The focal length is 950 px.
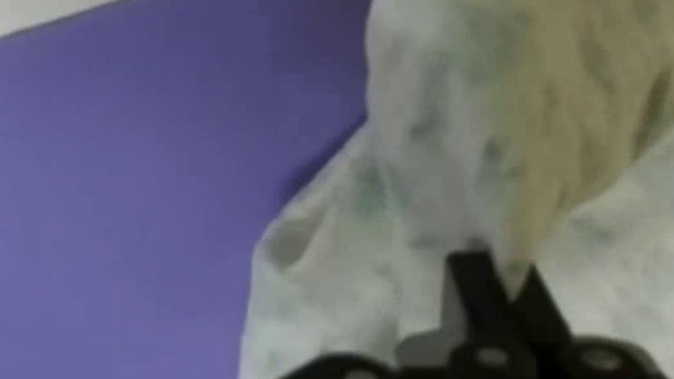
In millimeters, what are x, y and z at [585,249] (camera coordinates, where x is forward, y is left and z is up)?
(231, -61, -15)

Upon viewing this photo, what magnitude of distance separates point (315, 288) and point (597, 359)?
0.100 metres

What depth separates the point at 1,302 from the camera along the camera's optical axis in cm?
22.4

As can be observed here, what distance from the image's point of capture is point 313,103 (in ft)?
0.716

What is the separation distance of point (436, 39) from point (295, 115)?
0.060 metres

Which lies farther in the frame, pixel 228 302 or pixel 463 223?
pixel 228 302

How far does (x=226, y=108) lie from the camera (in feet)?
0.711

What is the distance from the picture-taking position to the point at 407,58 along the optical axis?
0.168 m

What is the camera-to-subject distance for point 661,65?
0.192 meters

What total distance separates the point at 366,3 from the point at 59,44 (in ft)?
0.226

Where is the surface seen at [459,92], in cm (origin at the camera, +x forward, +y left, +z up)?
(16.4, -2.1, 1.7)

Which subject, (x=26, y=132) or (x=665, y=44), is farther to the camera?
(x=26, y=132)

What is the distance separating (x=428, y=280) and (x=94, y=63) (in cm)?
9.1

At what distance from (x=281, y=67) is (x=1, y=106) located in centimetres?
6.3

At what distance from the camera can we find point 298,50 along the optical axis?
21.5 centimetres

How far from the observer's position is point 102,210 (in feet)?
0.724

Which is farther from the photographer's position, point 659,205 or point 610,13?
point 659,205

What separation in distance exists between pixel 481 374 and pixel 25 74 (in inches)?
5.26

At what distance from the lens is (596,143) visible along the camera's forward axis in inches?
7.07

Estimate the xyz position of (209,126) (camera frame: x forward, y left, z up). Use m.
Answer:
(0.217, 0.029, 0.014)

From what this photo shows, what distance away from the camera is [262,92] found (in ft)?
0.710

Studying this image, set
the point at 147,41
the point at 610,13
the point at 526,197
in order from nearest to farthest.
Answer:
the point at 526,197 → the point at 610,13 → the point at 147,41

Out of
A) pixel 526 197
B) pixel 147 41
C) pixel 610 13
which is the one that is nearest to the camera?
pixel 526 197
